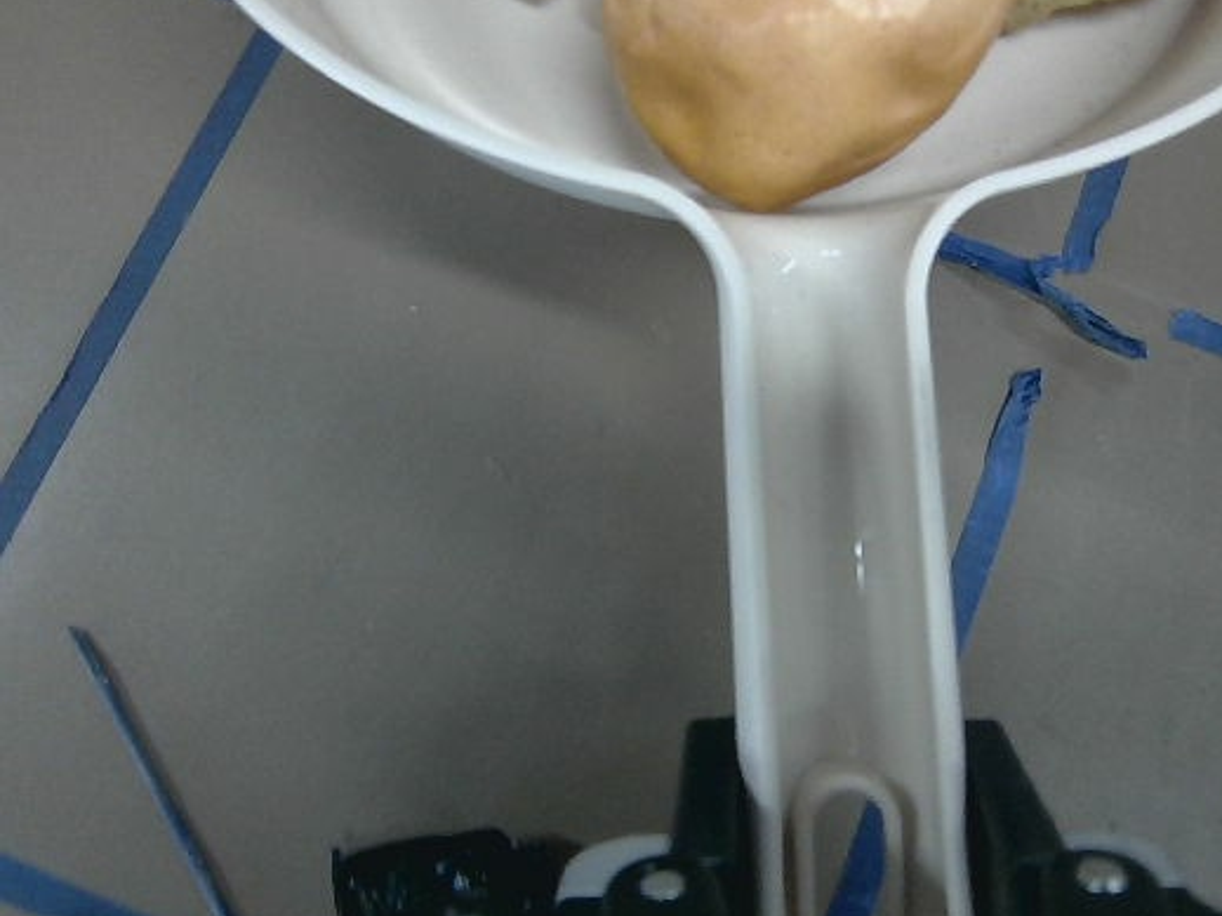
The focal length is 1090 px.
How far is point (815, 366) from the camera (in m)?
0.154
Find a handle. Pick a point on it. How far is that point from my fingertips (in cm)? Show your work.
Where the fingertips would meet: at (844, 796), depth: about 16.0 cm
Handle: at (844, 648), depth: about 14.5 cm
Forward = object depth - fingertip depth = 14.5 - 16.0 = -1.5 cm
Right of the fingertips: about -0.1 cm
Down from the fingertips: about -2.5 cm
Total distance = sqrt(forward^2 + right^2 + down^2) = sqrt((-1.5)^2 + (-0.1)^2 + (-2.5)^2) = 2.9 cm
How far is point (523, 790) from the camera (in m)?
0.267
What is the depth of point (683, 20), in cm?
18.4
